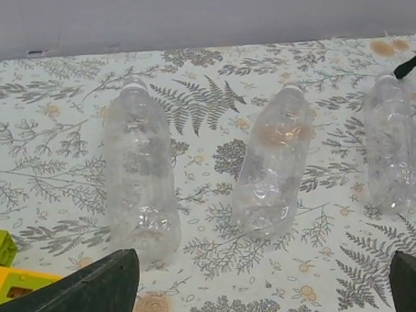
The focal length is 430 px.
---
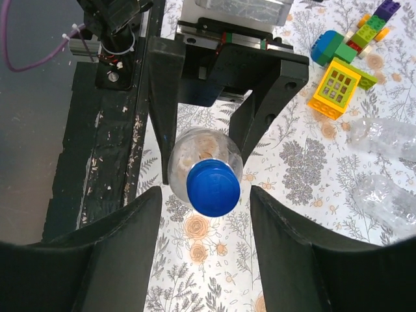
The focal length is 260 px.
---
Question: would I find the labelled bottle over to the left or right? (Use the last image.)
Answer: Right

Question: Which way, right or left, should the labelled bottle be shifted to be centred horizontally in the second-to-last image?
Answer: Left

